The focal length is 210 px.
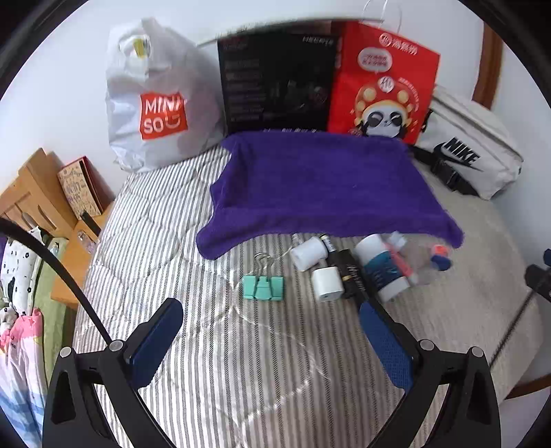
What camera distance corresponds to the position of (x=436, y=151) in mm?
355

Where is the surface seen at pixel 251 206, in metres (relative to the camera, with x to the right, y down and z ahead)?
(-0.027, -0.044, 0.285)

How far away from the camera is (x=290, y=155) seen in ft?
1.19

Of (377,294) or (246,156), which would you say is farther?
(246,156)

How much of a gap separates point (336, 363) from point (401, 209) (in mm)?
247

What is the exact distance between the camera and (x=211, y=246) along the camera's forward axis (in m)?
0.24

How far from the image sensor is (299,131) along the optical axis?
393 mm

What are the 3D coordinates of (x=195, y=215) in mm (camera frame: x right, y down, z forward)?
(-111, -35, 293)

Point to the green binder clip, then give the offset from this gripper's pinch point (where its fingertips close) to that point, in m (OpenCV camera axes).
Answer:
(263,287), offset (-0.008, 0.016, 0.088)

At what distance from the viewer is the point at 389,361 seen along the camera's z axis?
0.231ft

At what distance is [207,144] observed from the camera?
38.1cm

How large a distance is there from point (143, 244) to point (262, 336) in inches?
8.16

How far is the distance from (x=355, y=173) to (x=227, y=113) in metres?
0.27

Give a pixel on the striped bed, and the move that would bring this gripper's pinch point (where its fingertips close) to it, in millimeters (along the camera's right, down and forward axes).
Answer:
(207, 362), offset (-65, 89, 49)

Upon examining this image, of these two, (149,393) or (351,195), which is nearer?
(149,393)

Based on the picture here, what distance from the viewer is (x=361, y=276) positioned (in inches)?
8.74

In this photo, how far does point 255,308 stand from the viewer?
0.22m

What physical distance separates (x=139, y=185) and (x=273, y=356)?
1.212ft

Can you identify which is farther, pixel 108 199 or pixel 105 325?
pixel 108 199
